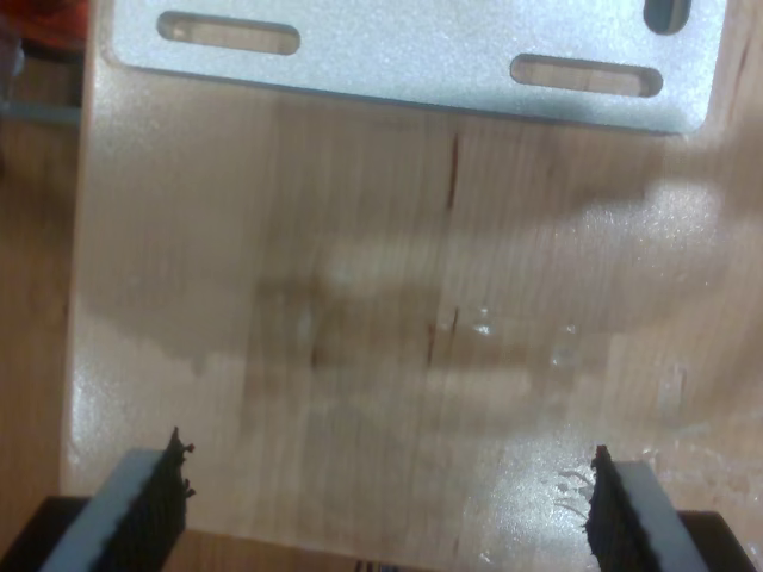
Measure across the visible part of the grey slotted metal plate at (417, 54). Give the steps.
True span ≈ 12.8 cm
Opposite edges: (135, 67), (714, 67)
Apparent span = 714 - 135 = 579 px
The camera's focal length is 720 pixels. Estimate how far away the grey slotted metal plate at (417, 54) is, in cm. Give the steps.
Depth = focal length × true span / apparent span = 720 × 12.8 / 579 = 15.9 cm
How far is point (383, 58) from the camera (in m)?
0.16
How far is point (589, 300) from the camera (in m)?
0.17
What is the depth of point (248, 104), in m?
0.17
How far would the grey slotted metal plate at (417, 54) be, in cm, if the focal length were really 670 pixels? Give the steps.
Depth = focal length × true span / apparent span = 670 × 12.8 / 579 = 14.8 cm
